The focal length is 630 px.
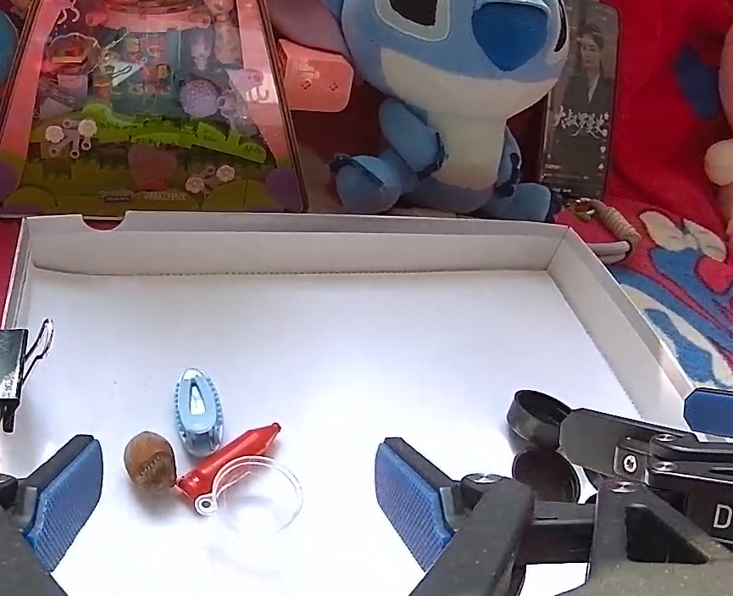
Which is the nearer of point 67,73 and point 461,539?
point 461,539

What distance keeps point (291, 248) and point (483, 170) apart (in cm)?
14.1

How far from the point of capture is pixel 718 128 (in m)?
0.531

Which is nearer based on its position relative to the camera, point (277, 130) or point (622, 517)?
point (622, 517)

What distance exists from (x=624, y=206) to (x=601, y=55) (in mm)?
125

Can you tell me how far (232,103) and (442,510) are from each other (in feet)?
0.863

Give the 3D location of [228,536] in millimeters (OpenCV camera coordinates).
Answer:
(-45, 83, 205)

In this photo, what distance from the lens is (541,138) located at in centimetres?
46.0

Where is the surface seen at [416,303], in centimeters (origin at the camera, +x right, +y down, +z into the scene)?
(2.6, 0.3, 32.9)

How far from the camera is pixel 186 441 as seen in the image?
0.719 feet

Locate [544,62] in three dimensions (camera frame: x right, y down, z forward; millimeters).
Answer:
(108, -134, 342)

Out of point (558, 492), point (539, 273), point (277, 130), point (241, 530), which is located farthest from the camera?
point (539, 273)

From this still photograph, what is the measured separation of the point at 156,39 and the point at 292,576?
0.255m

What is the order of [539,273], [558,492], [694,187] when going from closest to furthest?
[558,492] → [539,273] → [694,187]

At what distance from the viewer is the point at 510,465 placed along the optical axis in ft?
0.867

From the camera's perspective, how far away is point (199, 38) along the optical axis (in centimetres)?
29.1

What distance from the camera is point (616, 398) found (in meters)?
0.316

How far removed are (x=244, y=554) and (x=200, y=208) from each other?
20.2 cm

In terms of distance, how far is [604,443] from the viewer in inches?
7.32

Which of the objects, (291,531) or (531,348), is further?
(531,348)

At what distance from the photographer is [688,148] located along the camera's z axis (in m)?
0.529

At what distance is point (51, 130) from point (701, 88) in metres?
0.549

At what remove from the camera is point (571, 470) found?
0.258 meters
